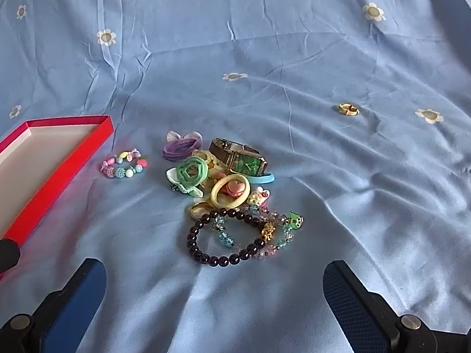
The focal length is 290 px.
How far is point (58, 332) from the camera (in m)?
0.067
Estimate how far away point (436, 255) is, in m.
0.162
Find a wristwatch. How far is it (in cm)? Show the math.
Position in the image: (241, 158)
Endpoints: (209, 150), (266, 166)
Apparent size = sqrt((266 - 209)^2 + (166 - 150)^2) = 59 px
Actual size ≈ 6.0 cm
Depth = focal length * actual size / apparent size = 290 * 6.0 / 59 = 29.5 cm
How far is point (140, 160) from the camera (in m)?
0.345
